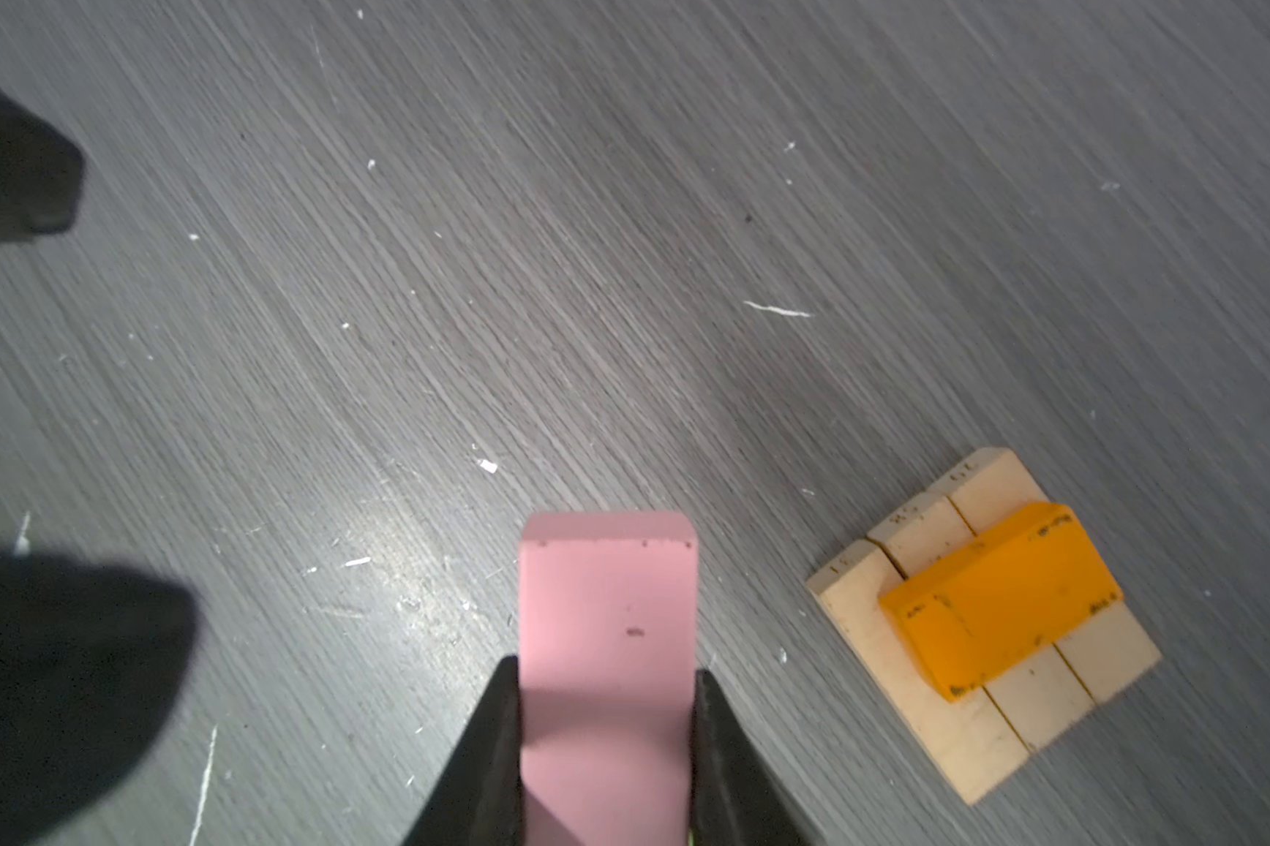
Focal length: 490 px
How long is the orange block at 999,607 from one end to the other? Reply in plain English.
From one end to the other, the orange block at 999,607 is roughly 6.0 centimetres.
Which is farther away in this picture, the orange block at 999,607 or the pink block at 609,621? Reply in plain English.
Of the orange block at 999,607 and the pink block at 609,621, the more remote from the camera is the orange block.
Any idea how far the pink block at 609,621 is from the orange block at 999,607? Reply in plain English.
The actual distance between the pink block at 609,621 and the orange block at 999,607 is close to 12.9 centimetres.
